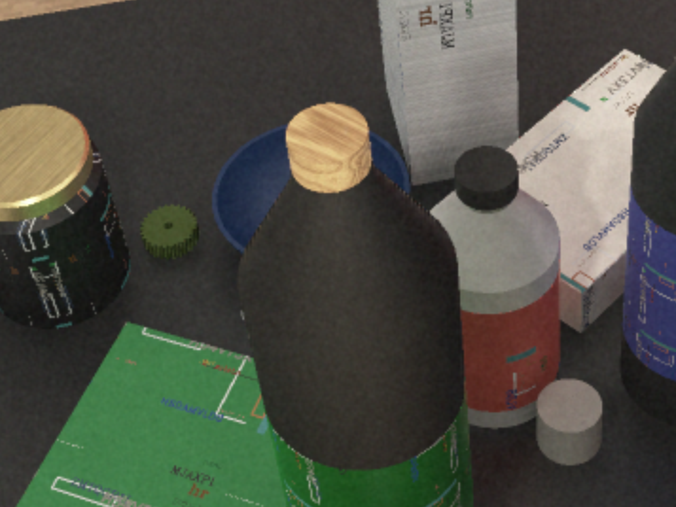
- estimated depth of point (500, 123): 946 mm.
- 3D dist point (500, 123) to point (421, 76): 67 mm.
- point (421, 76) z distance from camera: 906 mm.
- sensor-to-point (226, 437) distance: 853 mm.
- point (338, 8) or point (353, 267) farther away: Point (338, 8).
